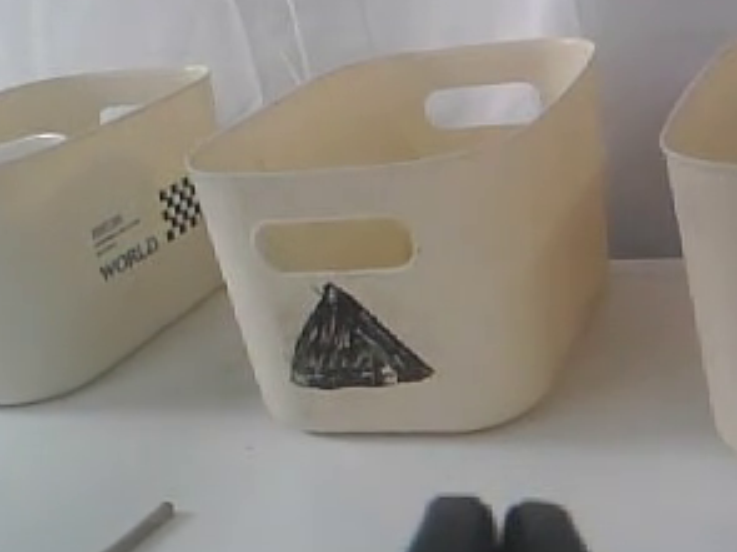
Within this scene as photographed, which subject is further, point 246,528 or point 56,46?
point 56,46

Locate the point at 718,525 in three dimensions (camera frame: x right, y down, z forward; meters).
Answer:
(0.145, 0.104, 0.503)

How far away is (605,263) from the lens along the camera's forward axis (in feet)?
2.420

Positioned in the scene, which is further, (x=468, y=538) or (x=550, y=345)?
(x=550, y=345)

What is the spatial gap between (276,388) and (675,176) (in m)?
0.252

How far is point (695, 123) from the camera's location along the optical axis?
533mm

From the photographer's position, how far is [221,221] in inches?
23.80

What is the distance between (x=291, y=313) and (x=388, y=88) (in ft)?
0.776

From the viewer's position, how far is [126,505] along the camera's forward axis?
2.066 feet

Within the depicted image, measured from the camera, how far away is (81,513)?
2.073 feet

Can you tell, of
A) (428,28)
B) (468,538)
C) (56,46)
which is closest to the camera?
(468,538)

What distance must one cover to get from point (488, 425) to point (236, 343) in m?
0.232

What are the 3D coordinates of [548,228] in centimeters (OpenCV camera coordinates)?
(9.0, -2.4, 60.8)

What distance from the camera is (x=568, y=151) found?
0.633m

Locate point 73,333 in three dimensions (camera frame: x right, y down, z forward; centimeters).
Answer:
(-17.4, 3.4, 75.9)

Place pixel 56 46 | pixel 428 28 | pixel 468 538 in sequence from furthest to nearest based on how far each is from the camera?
pixel 56 46 > pixel 428 28 > pixel 468 538

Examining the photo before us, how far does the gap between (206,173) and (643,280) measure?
0.298 metres

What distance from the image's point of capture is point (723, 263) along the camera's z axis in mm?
487

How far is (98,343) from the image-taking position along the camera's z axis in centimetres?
77.8

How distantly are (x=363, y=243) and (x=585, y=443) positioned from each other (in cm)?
14.4

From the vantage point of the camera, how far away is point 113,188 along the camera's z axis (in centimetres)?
76.9

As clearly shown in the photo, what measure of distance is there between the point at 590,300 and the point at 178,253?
286 millimetres

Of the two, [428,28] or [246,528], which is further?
[428,28]
